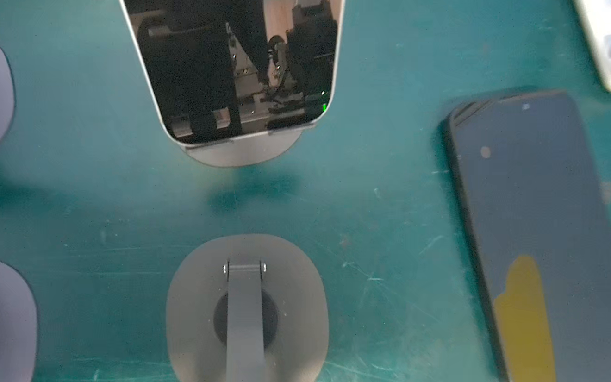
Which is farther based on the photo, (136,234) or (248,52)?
(136,234)

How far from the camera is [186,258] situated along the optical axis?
6.01 inches

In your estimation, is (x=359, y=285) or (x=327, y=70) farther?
(x=359, y=285)

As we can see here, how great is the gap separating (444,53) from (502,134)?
56mm

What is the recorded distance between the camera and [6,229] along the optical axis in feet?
0.471

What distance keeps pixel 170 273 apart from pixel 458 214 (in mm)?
157

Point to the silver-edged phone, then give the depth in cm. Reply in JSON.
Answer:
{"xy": [234, 34], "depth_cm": 10.0}

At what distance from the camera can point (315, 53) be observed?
112 mm

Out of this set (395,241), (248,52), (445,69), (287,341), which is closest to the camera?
(248,52)

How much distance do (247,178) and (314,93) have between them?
0.218ft

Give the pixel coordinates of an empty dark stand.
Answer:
(246, 323)

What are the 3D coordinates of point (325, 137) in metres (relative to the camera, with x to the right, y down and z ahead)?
(0.010, -0.026, 0.184)

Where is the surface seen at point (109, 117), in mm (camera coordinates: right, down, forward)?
(-111, -38, 170)

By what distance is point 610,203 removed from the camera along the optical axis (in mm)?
195

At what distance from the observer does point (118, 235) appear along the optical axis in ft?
0.496

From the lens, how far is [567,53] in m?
0.221

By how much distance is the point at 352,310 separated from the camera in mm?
157

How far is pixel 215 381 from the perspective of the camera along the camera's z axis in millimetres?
136

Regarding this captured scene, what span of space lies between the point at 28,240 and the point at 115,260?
48mm
